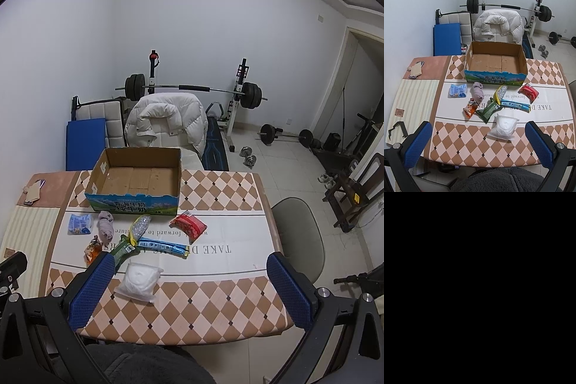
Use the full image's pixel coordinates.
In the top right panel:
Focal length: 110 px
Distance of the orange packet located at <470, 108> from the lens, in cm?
Roughly 56 centimetres.
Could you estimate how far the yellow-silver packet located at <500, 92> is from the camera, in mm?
Roughly 599 millimetres.
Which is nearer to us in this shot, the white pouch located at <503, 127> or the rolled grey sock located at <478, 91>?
The white pouch.
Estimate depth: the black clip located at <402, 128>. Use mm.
Roughly 509 millimetres.
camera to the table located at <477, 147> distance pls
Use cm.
Roughly 49 centimetres.
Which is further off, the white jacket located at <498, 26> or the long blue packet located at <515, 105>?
The white jacket.
